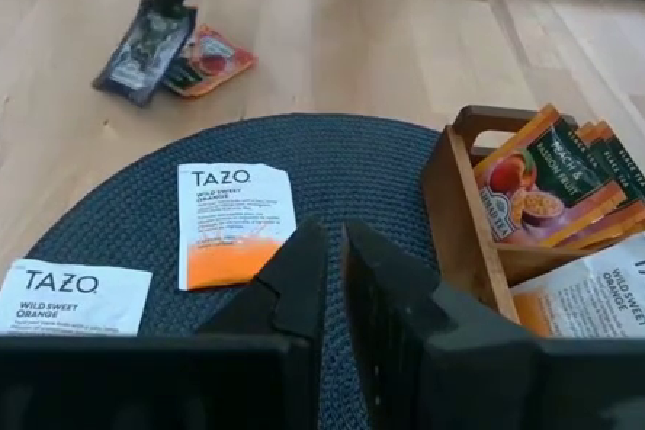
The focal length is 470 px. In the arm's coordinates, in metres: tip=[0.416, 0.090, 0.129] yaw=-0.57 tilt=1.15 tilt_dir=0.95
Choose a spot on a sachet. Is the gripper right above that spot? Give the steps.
Sachet: at (143, 53)
Spot straight below the gripper: (283, 427)
Offset right in the picture ≈ -0.106 m
Offset up in the picture ≈ 0.226 m
Picture right, in the arm's axes = (cos(yaw), sin(yaw)) = (cos(-0.57), sin(-0.57)) = (0.842, -0.540)
Picture up, in the arm's axes = (-sin(yaw), cos(yaw)) = (0.540, 0.842)
Move = offset right × picture right + offset up × picture up = -0.106 × (0.842, -0.540) + 0.226 × (0.540, 0.842) = (0.033, 0.248) m
Target = tip + move = (0.416, 0.090) + (0.033, 0.248) = (0.449, 0.338) m
Length of the move = √(0.033² + 0.248²) = 0.250 m
Lined up (within 0.02 m)? 0.250 ≥ 0.02, so no
